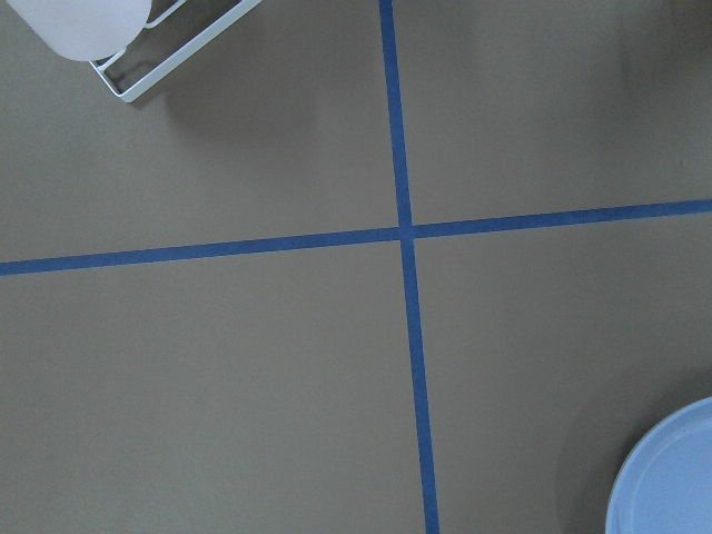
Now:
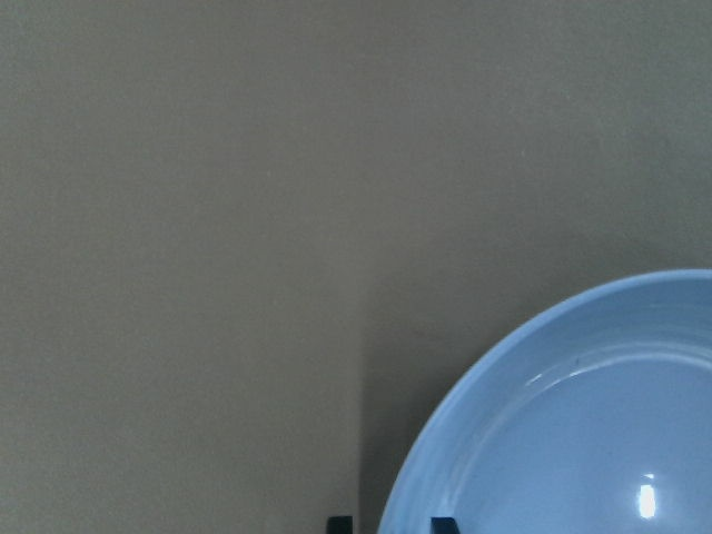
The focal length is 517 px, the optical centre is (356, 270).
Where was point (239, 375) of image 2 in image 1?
[540, 447]
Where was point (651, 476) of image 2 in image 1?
out of view
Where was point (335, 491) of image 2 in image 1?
[588, 493]
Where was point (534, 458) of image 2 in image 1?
[679, 474]
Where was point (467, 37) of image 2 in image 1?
[625, 283]
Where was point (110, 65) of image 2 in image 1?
[469, 321]
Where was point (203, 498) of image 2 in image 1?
[531, 500]
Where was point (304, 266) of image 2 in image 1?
[562, 397]
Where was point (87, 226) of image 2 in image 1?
[469, 390]
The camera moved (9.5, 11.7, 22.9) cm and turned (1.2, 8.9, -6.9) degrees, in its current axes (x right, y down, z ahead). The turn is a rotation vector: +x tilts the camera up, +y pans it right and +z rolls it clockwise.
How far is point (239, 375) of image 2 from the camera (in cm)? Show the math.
Match in image 1: (540, 447)
Lens distortion: small
Without the rotation = (540, 447) rotated by (-1.2, -8.9, 6.9) degrees = (433, 468)
Parallax in x = 433 - 239 = 194 px
Pixels from centre = 433 - 356 = 77 px
Depth = (focal length * move right - pixels from centre * move ahead) / parallax = (517 * 9.5 - 77 * 22.9) / 194 = (4911.5 - 1763.3) / 194 = 3148.2 / 194 = 16.2 cm
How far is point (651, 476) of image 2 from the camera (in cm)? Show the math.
Match in image 1: out of view, so can't triangulate
Depth: about 17.1 cm
